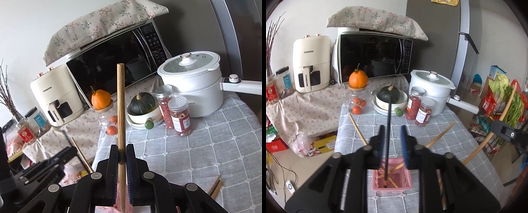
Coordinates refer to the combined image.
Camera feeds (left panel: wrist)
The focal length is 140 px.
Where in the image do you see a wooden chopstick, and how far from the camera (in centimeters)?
(120, 108), 12.6 centimeters

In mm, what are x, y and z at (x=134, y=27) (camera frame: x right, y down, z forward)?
(19, -361, 560)

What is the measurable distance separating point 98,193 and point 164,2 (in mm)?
876

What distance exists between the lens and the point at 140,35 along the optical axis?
1.887ft

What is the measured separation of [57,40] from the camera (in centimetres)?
46.4

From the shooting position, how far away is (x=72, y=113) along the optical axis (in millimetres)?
673

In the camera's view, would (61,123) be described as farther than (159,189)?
Yes

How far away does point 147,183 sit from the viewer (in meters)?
0.069

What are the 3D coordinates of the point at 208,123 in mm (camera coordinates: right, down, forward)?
(255, 53, 406)

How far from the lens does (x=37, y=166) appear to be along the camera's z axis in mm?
182

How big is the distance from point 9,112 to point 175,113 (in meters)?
1.128

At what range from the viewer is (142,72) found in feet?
2.156

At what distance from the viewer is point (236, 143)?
293 millimetres

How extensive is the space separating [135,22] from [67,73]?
42.7 centimetres

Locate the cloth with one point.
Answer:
(238, 183)

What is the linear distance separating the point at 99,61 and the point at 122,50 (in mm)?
115

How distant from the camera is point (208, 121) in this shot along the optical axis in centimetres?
41.3

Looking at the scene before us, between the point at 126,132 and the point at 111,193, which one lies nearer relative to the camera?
the point at 111,193

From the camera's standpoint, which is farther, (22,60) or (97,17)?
(22,60)
